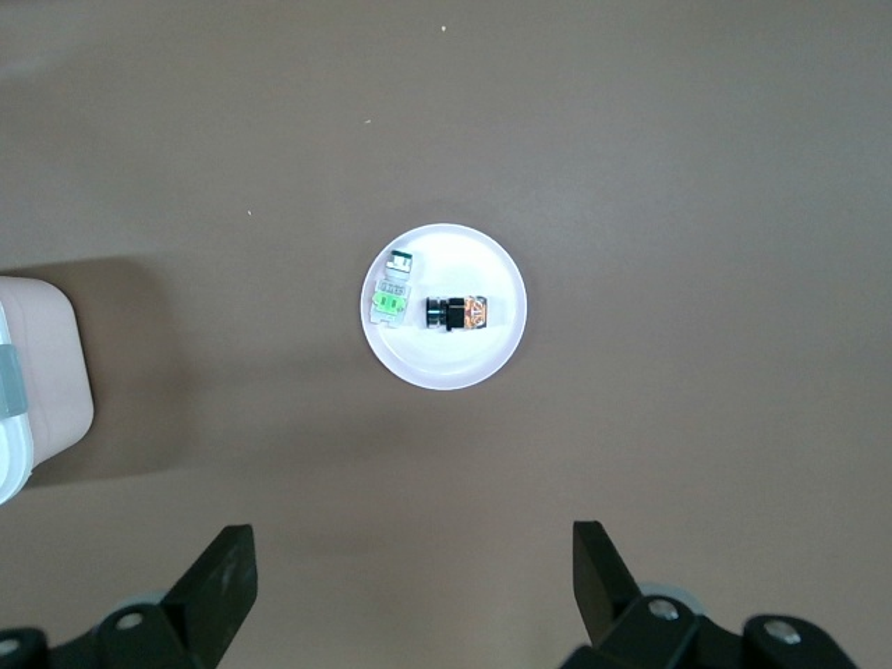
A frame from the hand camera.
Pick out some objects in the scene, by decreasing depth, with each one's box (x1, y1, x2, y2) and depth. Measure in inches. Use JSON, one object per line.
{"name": "white round plate", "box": [360, 223, 527, 390], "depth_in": 23.9}
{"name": "black and copper battery", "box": [426, 295, 488, 332], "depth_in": 23.2}
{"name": "white plastic container", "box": [0, 277, 93, 505], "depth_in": 20.9}

